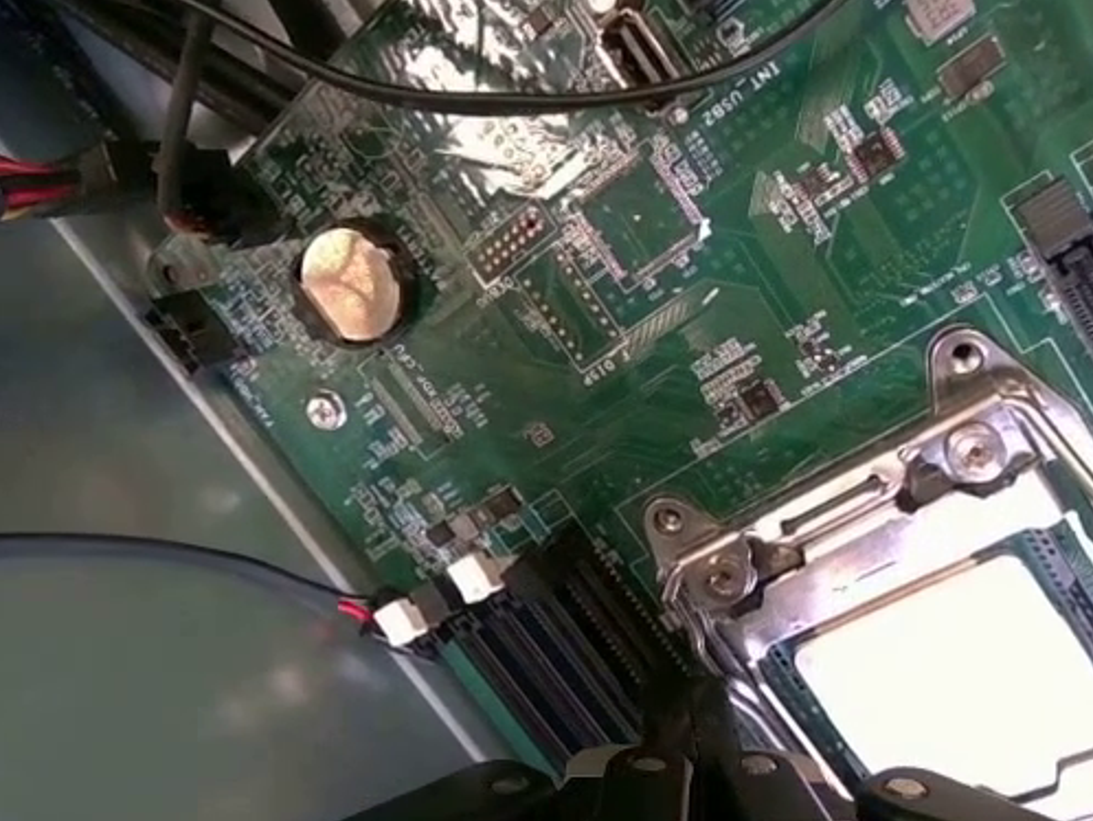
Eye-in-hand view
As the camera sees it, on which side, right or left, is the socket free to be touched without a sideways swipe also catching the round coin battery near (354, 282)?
right
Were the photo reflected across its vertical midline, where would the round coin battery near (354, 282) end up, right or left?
right
